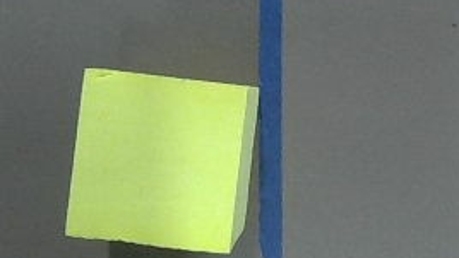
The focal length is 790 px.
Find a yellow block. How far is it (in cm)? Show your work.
Position in the image: (163, 151)
Edges: (152, 244), (172, 78)
Span in the image = sqrt((172 - 152)^2 + (244 - 78)^2) = 167 px
Real span: about 6.1 cm
Distance = focal length * real span / span in the image = 790 * 6.1 / 167 = 28.9 cm
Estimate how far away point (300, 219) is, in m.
0.350
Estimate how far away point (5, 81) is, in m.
0.348
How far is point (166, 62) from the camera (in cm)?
34.9
